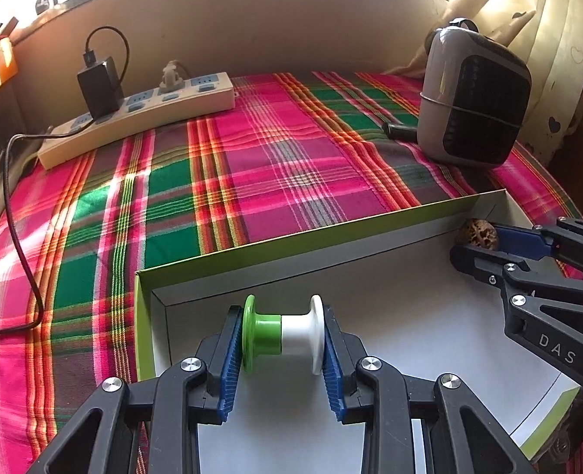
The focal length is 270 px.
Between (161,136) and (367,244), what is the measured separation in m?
0.23

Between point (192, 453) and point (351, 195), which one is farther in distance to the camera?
point (351, 195)

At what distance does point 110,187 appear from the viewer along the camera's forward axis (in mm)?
191

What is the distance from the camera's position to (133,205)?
0.18m

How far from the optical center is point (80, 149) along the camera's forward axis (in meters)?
0.23

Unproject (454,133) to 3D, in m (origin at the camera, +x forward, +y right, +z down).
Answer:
(0.189, 0.142, -0.090)

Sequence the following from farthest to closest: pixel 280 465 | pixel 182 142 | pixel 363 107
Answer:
pixel 363 107, pixel 182 142, pixel 280 465

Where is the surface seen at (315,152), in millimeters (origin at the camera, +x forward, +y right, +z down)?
(219, 21, -72)

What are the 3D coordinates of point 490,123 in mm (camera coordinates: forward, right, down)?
(176, 181, -103)

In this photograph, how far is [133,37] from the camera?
0.28 meters

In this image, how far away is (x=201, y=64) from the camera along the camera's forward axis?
35.1 centimetres

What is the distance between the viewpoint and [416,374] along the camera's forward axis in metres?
0.11

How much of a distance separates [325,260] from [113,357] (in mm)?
129

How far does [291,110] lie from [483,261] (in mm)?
239

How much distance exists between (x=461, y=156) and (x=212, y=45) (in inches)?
15.10

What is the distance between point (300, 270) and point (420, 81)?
480 millimetres

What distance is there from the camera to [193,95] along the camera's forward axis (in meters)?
0.24

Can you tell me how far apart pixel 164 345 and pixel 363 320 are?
99 millimetres

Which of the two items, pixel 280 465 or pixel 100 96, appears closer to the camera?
pixel 280 465

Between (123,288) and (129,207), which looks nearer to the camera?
(123,288)

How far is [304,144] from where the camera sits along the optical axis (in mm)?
226

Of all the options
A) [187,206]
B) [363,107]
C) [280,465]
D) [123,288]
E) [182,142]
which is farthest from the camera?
[363,107]

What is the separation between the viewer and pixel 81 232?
160mm
